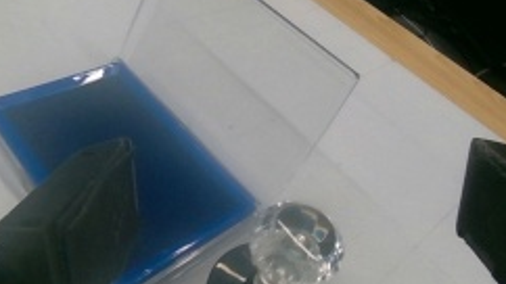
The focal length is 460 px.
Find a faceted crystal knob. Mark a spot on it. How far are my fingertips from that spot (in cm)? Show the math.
Where the fingertips would meet: at (298, 178), depth ≈ 11.2 cm
Faceted crystal knob: at (295, 243), depth ≈ 15.7 cm
Forward = object depth - fingertip depth = 15.7 - 11.2 = 4.5 cm
Right of the fingertips ≈ 0.3 cm
Down from the fingertips ≈ 2.5 cm
Total distance = √(forward² + right² + down²) = √(4.5² + 0.3² + 2.5²) = 5.2 cm
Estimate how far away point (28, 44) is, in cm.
29.7
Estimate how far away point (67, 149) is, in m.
0.231
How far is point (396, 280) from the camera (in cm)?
24.2
